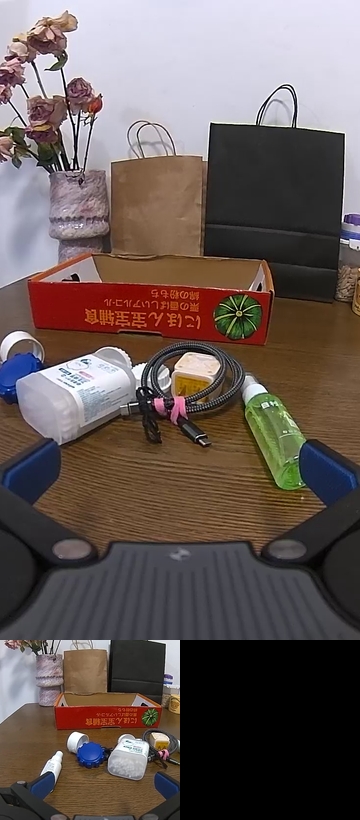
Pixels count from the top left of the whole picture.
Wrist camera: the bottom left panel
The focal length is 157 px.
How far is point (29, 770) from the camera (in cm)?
27.1
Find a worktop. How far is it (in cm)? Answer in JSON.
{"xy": [7, 741], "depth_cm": 36.8}
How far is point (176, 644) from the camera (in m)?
0.71
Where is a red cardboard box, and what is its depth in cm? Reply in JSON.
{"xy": [108, 720], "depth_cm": 45.9}
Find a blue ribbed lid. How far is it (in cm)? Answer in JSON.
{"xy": [90, 755], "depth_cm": 29.0}
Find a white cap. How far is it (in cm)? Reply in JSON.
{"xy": [76, 741], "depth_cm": 31.1}
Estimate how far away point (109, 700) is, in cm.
66.5
